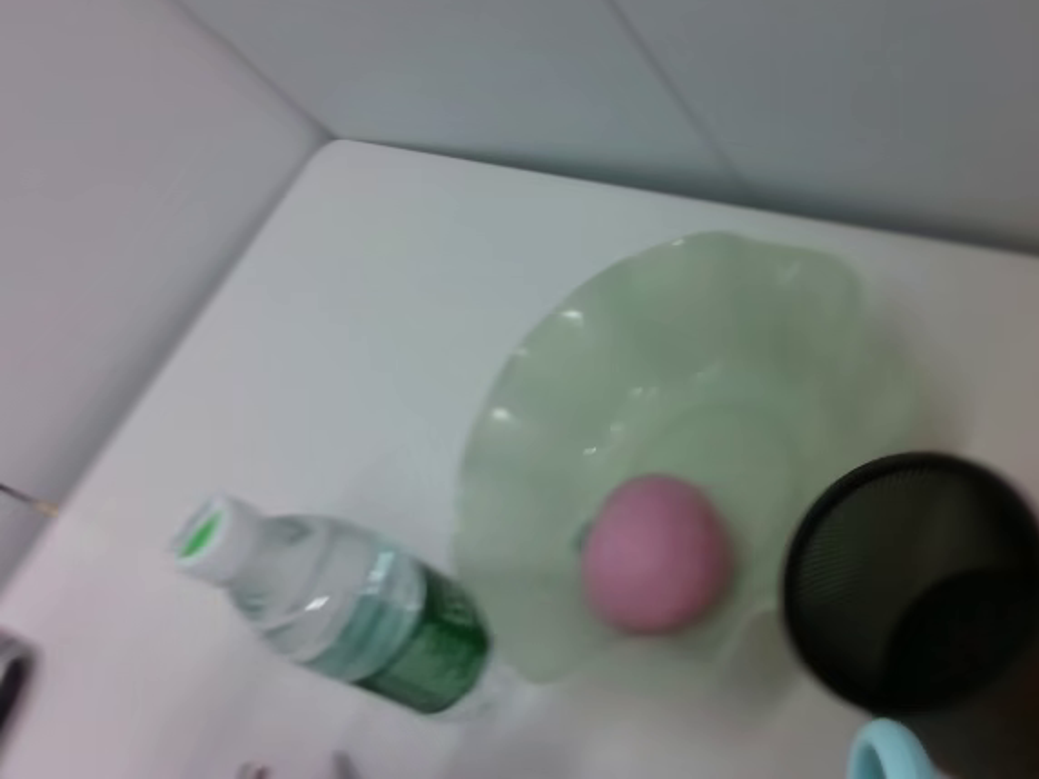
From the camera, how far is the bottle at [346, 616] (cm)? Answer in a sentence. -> The bottle at [346, 616] has a depth from the camera of 44.1cm.
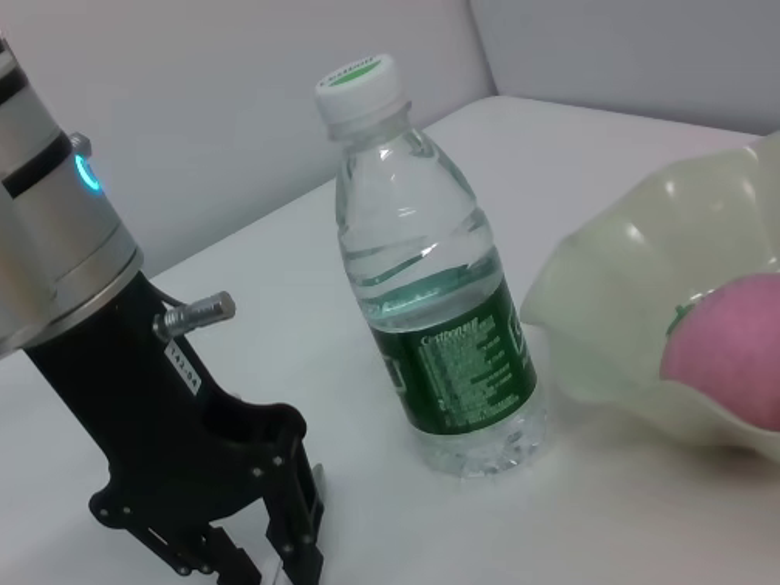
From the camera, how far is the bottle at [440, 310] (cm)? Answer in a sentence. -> The bottle at [440, 310] has a depth from the camera of 36.4cm.
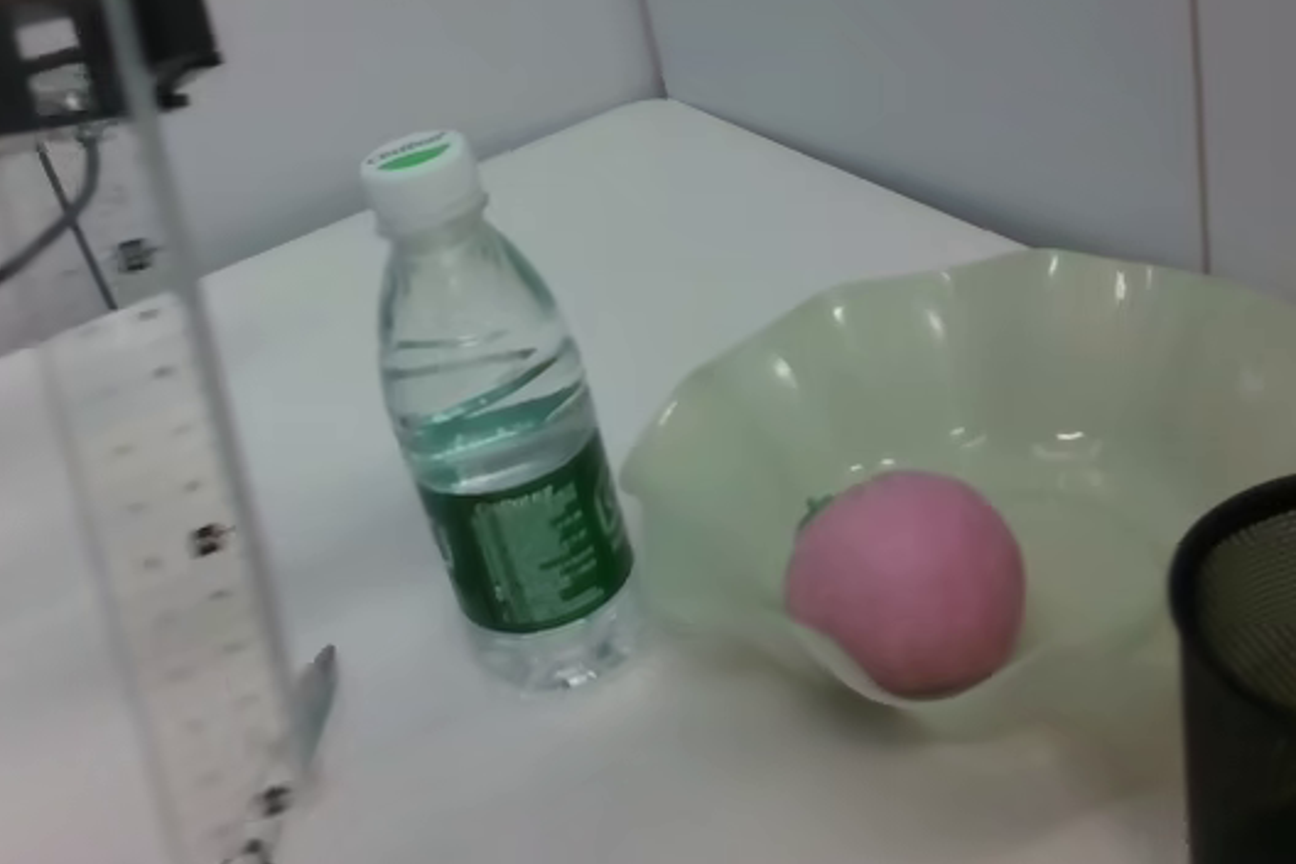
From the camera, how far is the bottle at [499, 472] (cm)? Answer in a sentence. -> The bottle at [499, 472] has a depth from the camera of 42.7cm.
